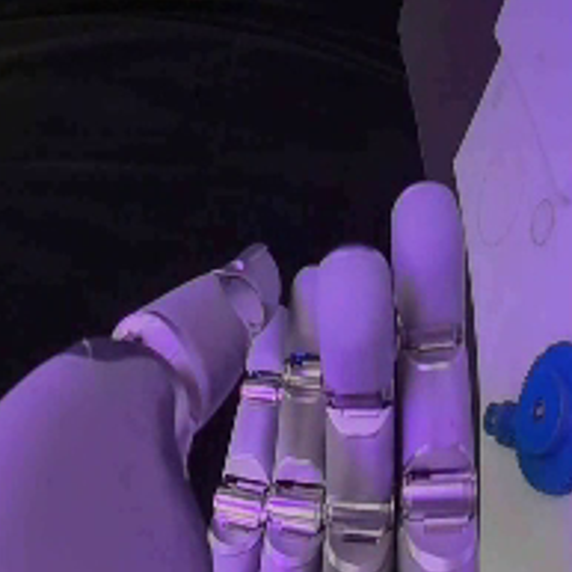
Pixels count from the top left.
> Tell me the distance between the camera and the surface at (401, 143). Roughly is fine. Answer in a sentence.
Its depth is about 1022 mm.
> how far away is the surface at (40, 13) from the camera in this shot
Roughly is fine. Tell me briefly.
About 1181 mm from the camera.
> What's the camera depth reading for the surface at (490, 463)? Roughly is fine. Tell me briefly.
Around 256 mm.
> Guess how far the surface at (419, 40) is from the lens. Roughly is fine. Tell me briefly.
Maybe 537 mm.
